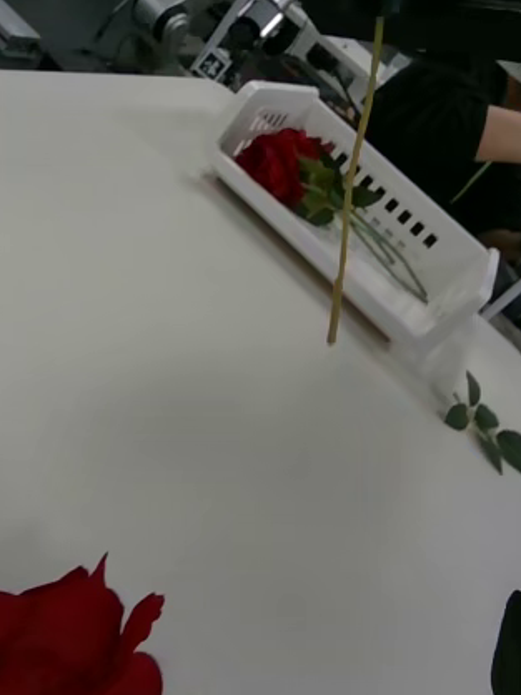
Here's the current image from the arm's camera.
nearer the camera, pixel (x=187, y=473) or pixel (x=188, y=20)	pixel (x=187, y=473)
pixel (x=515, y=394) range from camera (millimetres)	947
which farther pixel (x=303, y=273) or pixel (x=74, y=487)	pixel (x=303, y=273)
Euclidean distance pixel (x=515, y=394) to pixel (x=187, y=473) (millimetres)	658
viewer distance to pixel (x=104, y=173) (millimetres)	624
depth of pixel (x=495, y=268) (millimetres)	845
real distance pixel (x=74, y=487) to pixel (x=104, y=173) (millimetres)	368
